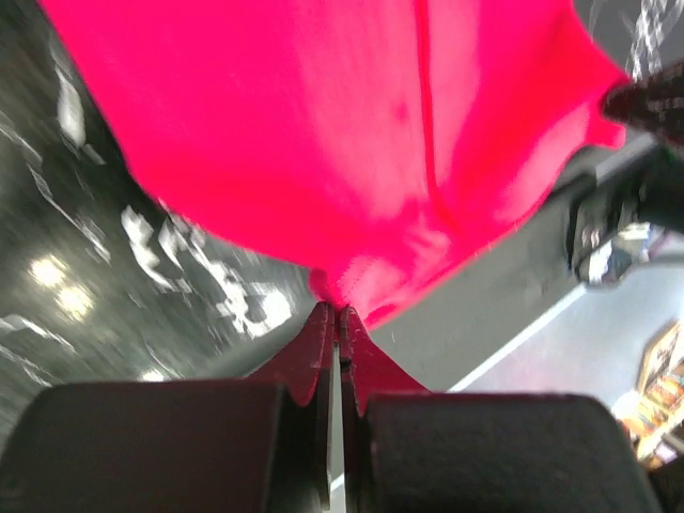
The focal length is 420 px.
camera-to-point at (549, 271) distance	35 centimeters.
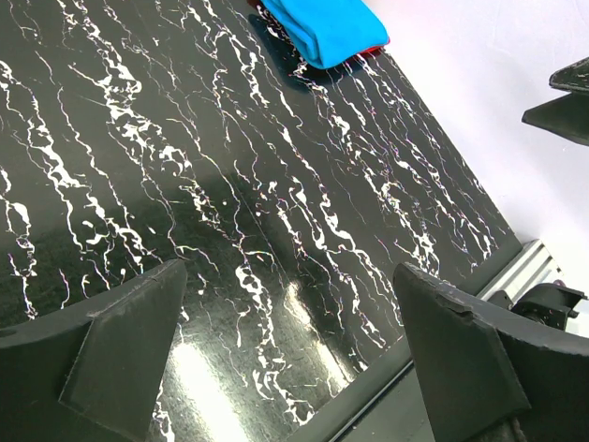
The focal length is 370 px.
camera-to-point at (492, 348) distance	8 centimeters.
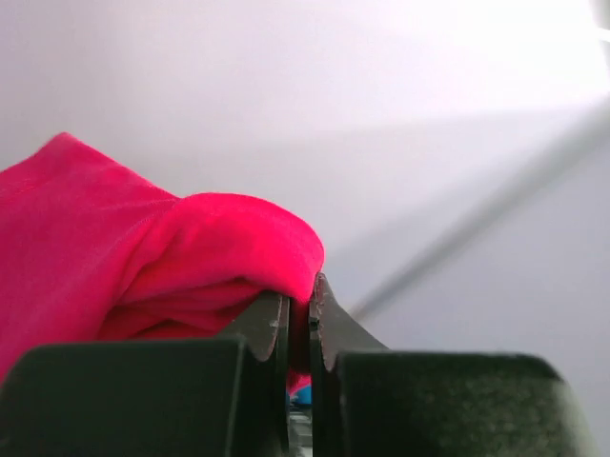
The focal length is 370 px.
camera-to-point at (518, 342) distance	86 centimeters.
